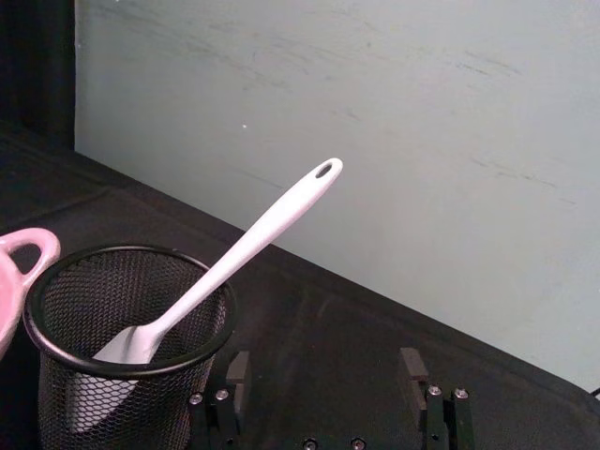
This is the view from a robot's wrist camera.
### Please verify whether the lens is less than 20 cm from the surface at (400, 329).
No.

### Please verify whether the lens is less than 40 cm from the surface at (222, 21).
No.

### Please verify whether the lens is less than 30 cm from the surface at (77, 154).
No.

